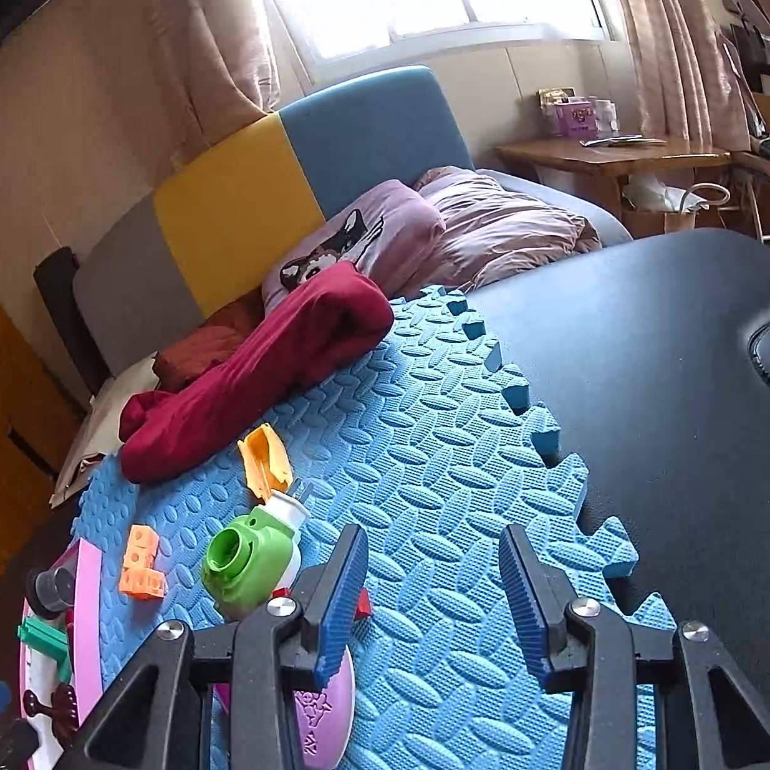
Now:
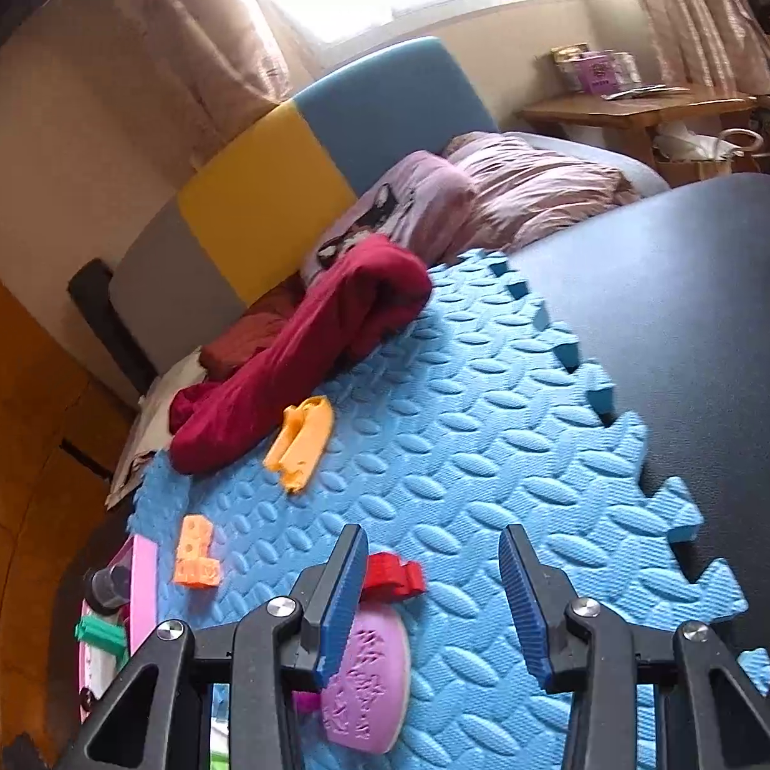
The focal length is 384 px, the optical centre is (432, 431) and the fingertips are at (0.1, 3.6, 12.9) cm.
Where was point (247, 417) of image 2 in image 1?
[199, 431]
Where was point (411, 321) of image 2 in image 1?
[368, 351]
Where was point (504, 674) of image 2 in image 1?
[447, 696]
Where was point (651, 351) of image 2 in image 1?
[599, 397]
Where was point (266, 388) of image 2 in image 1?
[221, 404]
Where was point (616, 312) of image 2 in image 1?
[569, 358]
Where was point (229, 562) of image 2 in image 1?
[174, 574]
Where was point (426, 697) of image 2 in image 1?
[370, 717]
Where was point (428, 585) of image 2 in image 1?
[373, 609]
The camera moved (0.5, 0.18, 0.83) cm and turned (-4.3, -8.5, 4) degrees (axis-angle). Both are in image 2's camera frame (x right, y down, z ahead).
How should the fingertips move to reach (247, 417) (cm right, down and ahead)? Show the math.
In image 1: (199, 431)
Lens distortion: too large to triangulate
Depth ≈ 32.1 cm
Right of the camera ≈ -16.8 cm
Down from the camera ≈ -1.3 cm
Offset = (right, down, depth) − fingertips = (-16.8, -1.3, 32.1) − (0.1, 3.6, 12.9) = (-16.9, -4.9, 19.2) cm
Is that point where the fingertips would close? no
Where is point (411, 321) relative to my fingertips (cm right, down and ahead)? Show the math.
In image 1: (368, 351)
Lens distortion: small
Corrected for the turn = (368, 351) rotated by (4.3, 8.5, -4) degrees = (418, 325)
Disparity in x = 418 − 411 = 7 px, too small to triangulate
Depth ≈ 31.5 cm
Right of the camera ≈ -1.8 cm
Down from the camera ≈ -9.3 cm
Offset = (right, down, depth) − fingertips = (-1.8, -9.3, 31.5) − (0.1, 3.6, 12.9) = (-1.9, -12.9, 18.6) cm
Is that point where the fingertips would close? no
